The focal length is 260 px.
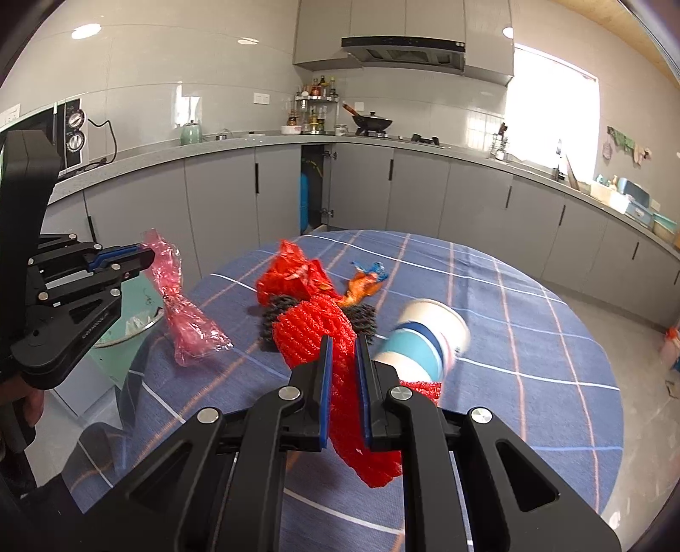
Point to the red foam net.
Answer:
(315,329)

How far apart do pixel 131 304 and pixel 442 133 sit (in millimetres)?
2317

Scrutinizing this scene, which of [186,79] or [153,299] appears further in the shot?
[186,79]

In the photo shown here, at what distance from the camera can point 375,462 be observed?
0.299 feet

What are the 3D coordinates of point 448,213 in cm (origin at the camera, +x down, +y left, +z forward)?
(-44.2, -73.3, 164.7)

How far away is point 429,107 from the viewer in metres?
1.783

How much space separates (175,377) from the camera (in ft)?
0.628

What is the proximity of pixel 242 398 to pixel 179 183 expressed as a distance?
0.878m

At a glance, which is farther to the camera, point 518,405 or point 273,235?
point 273,235

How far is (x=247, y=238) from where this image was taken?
1227 millimetres

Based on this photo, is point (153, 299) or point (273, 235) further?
point (273, 235)

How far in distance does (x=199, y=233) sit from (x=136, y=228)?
0.295m

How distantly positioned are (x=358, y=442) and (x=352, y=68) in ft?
8.662

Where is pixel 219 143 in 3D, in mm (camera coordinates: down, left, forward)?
(-528, 471, 851)

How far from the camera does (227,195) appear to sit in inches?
40.07

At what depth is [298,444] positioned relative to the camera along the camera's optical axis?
0.060m

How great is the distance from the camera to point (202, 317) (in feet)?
0.613

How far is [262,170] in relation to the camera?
3.824ft
